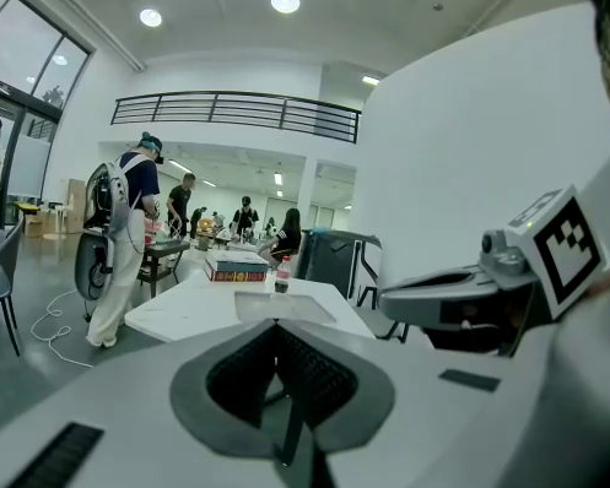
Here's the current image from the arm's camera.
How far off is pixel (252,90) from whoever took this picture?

Its depth is about 3.02 meters.

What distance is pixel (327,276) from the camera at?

1.76 meters or so.

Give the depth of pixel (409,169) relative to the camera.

Roughly 1.73 meters.

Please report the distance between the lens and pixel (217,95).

Pixel (217,95) sits about 2.88 meters away.

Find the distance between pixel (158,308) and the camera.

Close to 0.40 meters.

